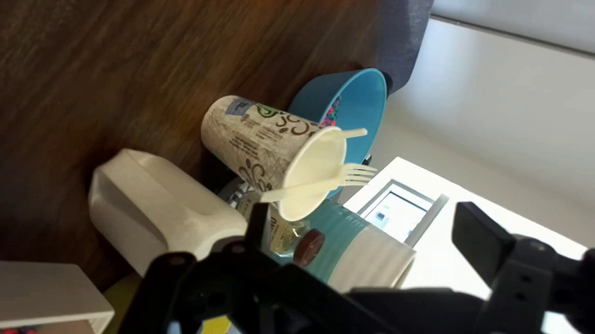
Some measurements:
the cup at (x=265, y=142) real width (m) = 0.071
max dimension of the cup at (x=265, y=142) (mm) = 133
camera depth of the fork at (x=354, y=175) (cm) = 34.7
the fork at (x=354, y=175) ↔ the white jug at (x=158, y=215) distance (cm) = 19.6
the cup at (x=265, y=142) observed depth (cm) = 27.0
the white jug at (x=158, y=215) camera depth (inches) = 8.5
